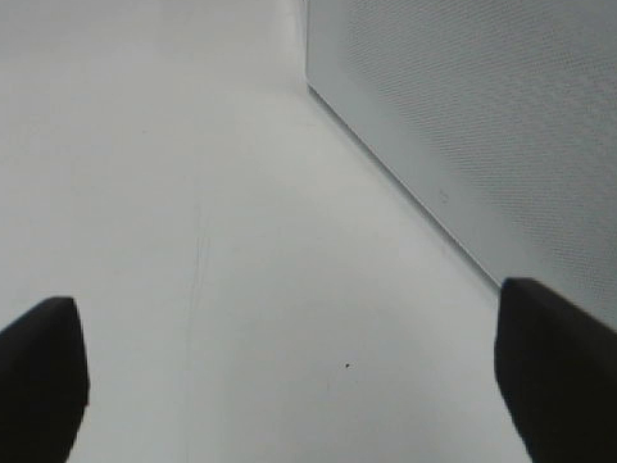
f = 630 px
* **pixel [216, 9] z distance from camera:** 61.8 centimetres
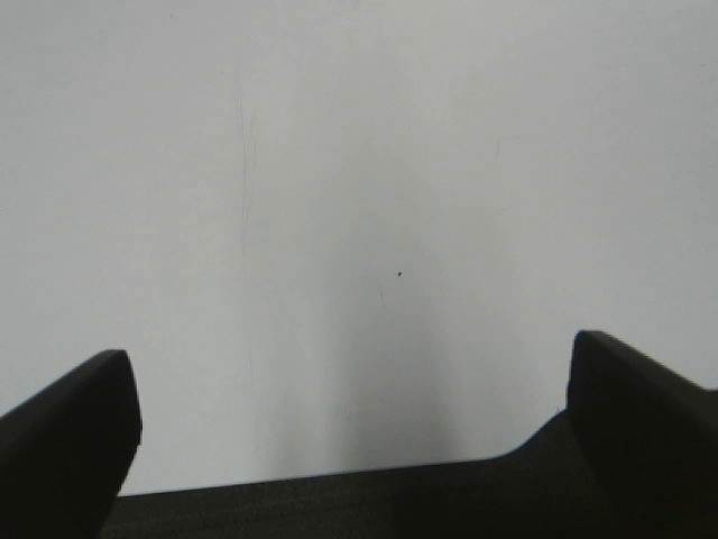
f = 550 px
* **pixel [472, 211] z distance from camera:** 36.9 centimetres
